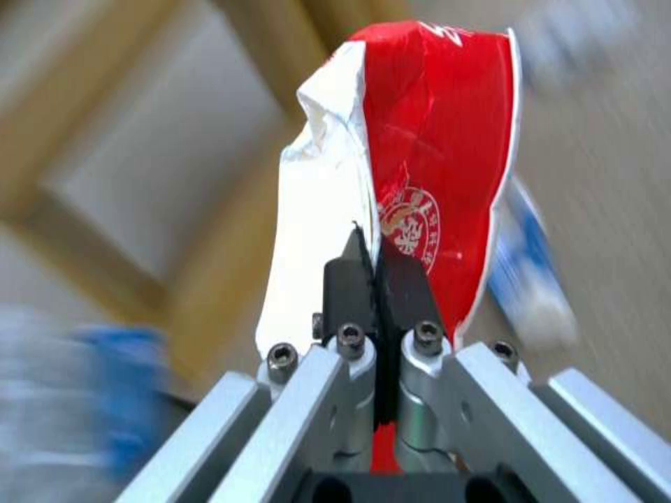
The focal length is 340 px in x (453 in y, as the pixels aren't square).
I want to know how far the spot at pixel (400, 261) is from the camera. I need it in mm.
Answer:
124 millimeters.
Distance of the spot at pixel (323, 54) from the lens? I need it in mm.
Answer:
719 millimeters.
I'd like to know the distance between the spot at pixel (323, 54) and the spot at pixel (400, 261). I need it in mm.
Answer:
674 millimeters.
